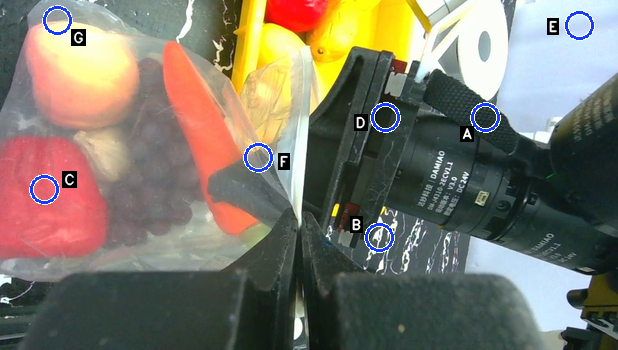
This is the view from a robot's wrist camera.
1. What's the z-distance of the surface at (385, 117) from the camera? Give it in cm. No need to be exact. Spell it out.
Fourteen centimetres.
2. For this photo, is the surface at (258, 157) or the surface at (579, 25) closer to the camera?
The surface at (258, 157).
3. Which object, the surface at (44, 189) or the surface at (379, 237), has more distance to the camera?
The surface at (379, 237).
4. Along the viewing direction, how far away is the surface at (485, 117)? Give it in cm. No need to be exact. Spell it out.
Fourteen centimetres.
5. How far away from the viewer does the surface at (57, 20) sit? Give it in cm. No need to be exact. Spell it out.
Twenty-five centimetres.
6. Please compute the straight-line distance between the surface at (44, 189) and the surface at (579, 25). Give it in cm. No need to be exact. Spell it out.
One hundred five centimetres.
